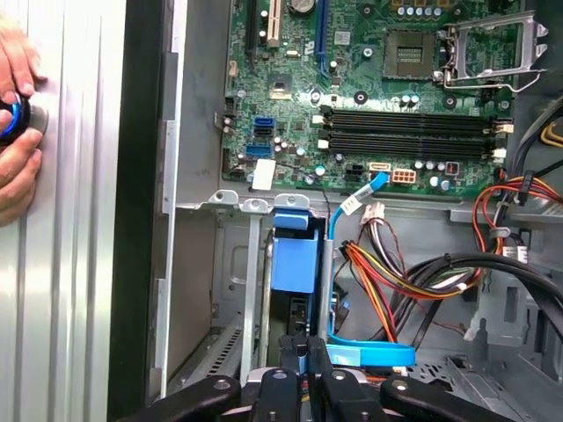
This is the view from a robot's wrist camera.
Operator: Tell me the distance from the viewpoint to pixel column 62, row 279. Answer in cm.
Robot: 35.5 centimetres
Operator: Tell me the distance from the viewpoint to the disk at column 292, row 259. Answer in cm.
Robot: 17.2 centimetres
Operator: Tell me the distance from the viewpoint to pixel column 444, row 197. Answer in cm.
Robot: 30.0 centimetres
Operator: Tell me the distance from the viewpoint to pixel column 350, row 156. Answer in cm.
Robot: 30.5 centimetres
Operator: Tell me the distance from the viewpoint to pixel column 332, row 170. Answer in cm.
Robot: 30.7 centimetres
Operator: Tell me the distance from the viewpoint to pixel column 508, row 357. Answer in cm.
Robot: 27.1 centimetres
